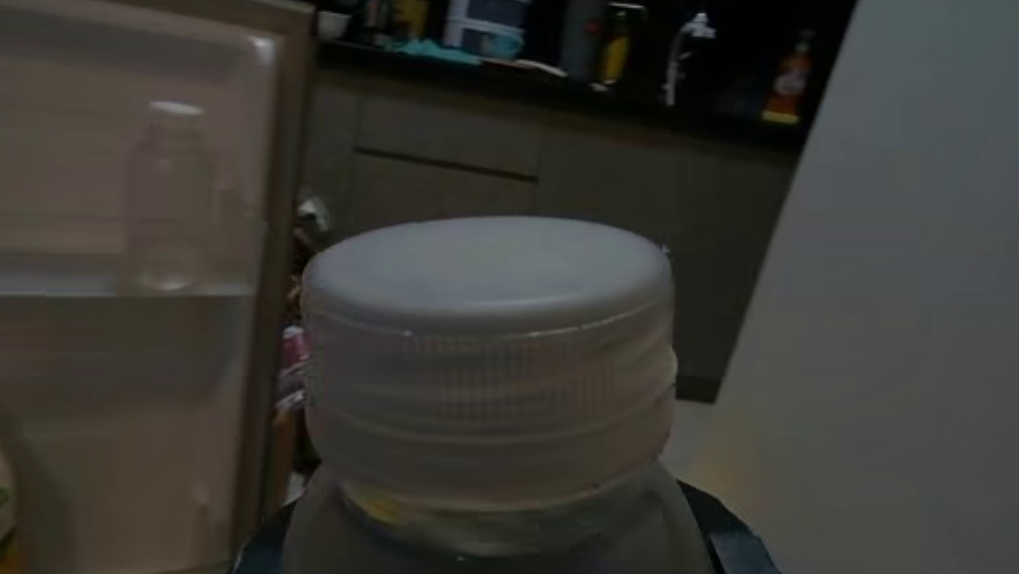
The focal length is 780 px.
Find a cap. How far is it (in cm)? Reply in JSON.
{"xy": [496, 365], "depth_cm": 6.0}
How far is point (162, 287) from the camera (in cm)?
50.0
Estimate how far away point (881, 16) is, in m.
0.867
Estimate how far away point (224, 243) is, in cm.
51.4
